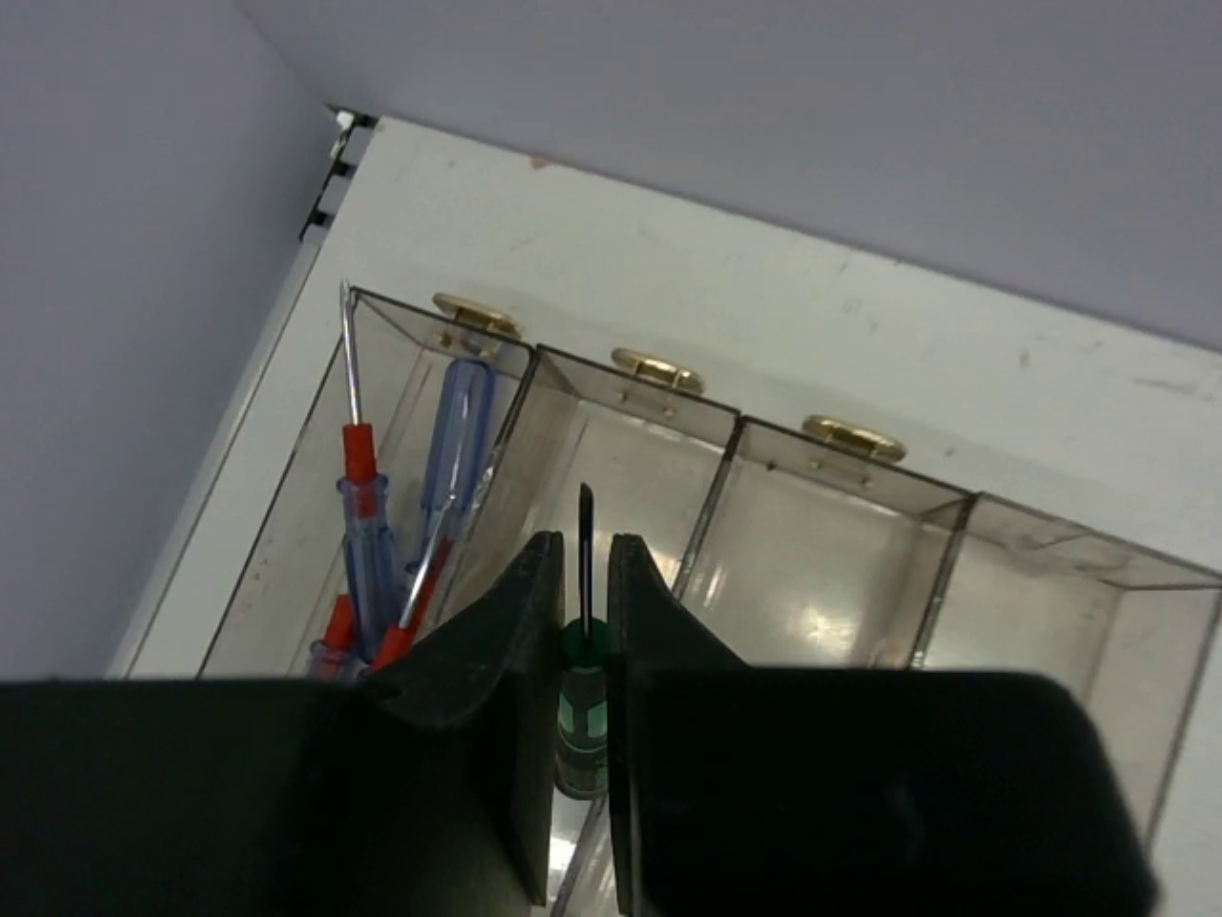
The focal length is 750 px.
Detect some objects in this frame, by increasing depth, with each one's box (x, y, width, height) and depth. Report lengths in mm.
clear plastic drawer: [922, 495, 300, 340]; 273 mm
clear plastic drawer: [678, 418, 290, 249]; 300 mm
blue screwdriver: [338, 285, 63, 378]; 307 mm
blue screwdriver: [374, 357, 122, 312]; 319 mm
clear plastic drawer: [426, 348, 313, 554]; 320 mm
clear plastic drawer: [202, 290, 331, 386]; 338 mm

